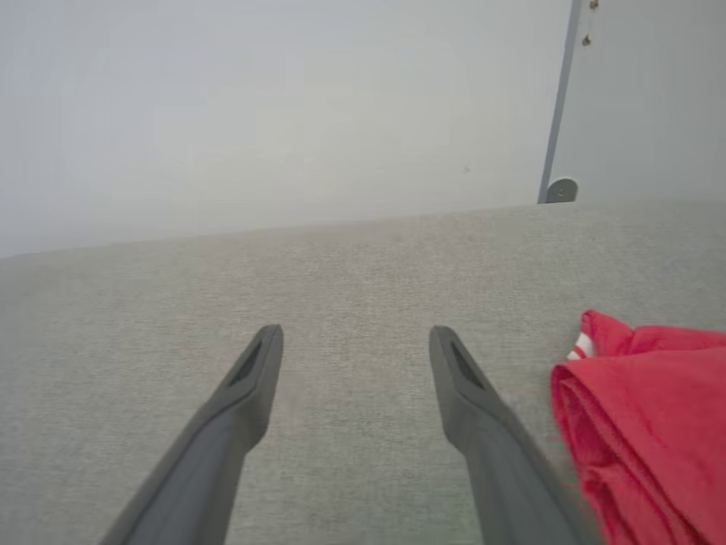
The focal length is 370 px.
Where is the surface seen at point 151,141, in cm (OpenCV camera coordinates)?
(-29.3, -18.2, 51.6)

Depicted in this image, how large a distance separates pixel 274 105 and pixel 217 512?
0.494 m

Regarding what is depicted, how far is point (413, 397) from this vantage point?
7.36 inches

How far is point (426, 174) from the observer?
51.7cm

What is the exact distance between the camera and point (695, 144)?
20.05 inches

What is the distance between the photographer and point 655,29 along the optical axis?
44.4 centimetres

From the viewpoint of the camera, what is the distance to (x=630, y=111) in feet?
1.634

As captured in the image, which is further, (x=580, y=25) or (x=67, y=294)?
(x=580, y=25)

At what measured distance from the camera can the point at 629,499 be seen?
11.4 centimetres

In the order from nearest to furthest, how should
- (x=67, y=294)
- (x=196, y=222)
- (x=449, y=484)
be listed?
(x=449, y=484) → (x=67, y=294) → (x=196, y=222)

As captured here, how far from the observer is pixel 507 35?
417 millimetres

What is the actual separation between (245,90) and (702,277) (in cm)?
48.7

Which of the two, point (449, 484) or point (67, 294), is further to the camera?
point (67, 294)

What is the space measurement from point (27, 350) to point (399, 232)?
1.012 ft

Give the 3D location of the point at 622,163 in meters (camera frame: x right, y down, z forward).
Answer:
(0.363, -0.153, 0.534)

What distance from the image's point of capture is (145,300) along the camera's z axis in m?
0.292

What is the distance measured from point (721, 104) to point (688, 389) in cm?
53.2

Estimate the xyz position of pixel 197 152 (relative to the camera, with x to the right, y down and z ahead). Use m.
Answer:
(-0.230, -0.167, 0.522)

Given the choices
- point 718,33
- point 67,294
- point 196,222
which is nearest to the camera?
point 67,294

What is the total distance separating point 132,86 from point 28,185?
0.903 ft

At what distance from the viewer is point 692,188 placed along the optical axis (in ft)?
1.799

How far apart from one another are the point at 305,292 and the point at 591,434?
188 millimetres

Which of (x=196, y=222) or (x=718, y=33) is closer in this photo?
(x=718, y=33)
